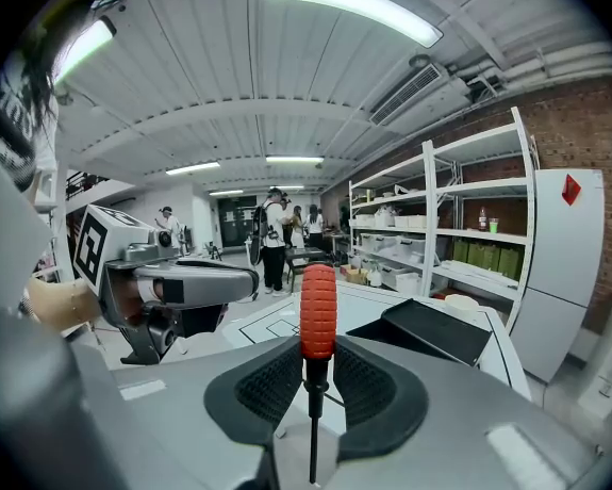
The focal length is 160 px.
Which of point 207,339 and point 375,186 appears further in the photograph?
point 375,186

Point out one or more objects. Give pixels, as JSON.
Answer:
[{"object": "screwdriver", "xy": [318, 298]}]

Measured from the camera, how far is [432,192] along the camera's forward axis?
56.04 inches

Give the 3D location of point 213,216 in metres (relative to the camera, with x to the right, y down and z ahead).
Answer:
(-3.309, -1.025, 5.356)

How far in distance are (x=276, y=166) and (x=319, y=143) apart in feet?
5.34

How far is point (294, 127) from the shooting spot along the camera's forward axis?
2.63 metres

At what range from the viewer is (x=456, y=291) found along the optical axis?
1492mm

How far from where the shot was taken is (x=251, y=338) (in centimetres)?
42.9

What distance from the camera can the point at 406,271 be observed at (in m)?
2.01

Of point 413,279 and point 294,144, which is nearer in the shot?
point 413,279

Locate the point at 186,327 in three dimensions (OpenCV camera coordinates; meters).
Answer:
(-0.135, 0.090, 0.145)

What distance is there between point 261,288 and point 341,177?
4.26 meters

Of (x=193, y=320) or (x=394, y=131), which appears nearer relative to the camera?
(x=193, y=320)

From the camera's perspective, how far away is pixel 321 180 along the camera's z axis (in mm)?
5532

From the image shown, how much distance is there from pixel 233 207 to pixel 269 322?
561.5cm

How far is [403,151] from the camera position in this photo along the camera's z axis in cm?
247.7

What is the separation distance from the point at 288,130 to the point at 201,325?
11.291ft

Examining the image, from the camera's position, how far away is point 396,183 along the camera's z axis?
9.119ft
